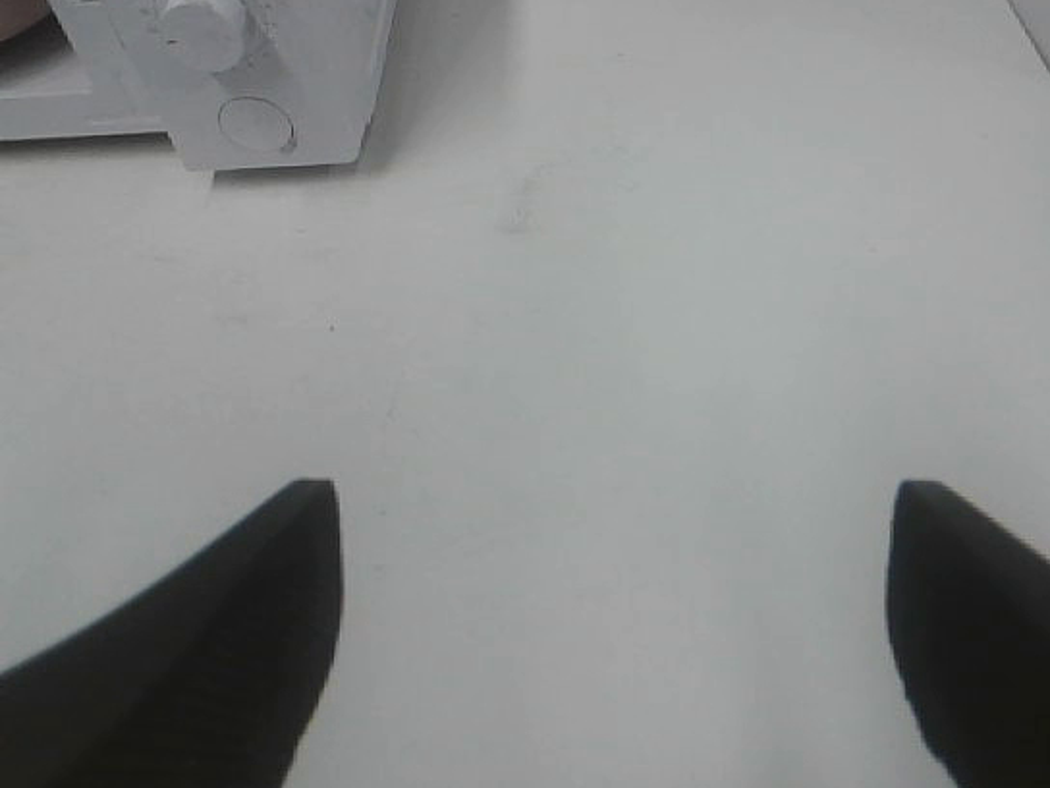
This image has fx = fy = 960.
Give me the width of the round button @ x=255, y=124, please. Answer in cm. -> ~3.6 centimetres
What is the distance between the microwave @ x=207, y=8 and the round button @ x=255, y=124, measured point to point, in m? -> ~0.079 metres
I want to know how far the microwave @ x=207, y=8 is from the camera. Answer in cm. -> ~42.8 centimetres
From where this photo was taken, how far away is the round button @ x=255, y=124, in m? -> ~0.497 metres
